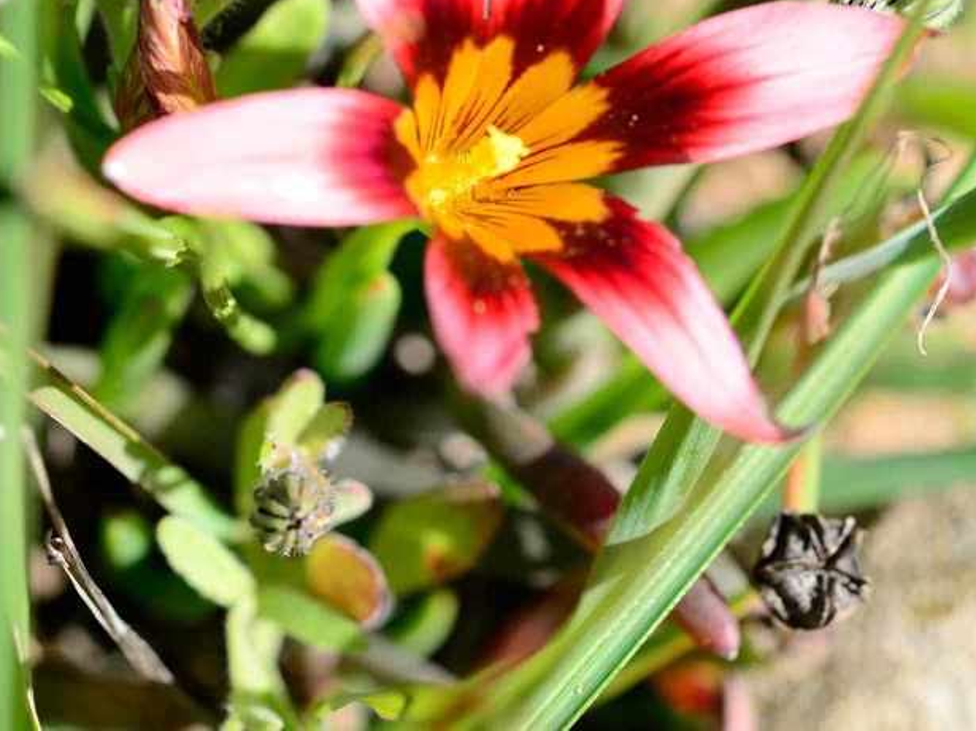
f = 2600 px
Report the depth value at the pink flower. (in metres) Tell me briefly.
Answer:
Roughly 0.133 m.
